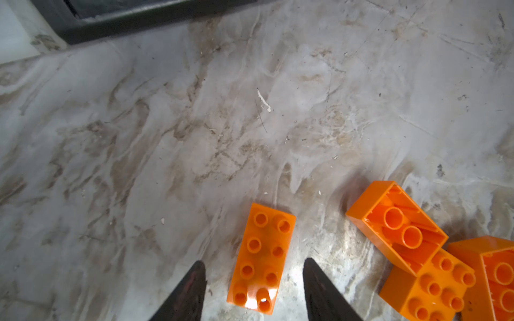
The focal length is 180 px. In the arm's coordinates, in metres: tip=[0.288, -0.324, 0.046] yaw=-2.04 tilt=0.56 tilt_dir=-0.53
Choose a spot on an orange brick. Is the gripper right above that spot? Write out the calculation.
Orange brick: at (270, 225)
Where the gripper would land: (250, 255)
Offset right in the image ≈ 0.013 m
Offset up in the image ≈ 0.018 m
Image right, in the arm's axes = (cos(yaw), sin(yaw)) = (cos(-2.04), sin(-2.04)) = (-0.452, -0.892)
Image up, in the arm's axes = (-sin(yaw), cos(yaw)) = (0.892, -0.452)
Move = offset right * image right + offset up * image up = 0.013 * (-0.452, -0.892) + 0.018 * (0.892, -0.452) = (0.010, -0.020) m
New position = tip + move = (0.288, -0.324) + (0.010, -0.020) = (0.298, -0.344) m
Distance to move = sqrt(0.010^2 + (-0.020)^2) = 0.022 m
Lined up (within 0.02 m)? 0.022 >= 0.02, so no
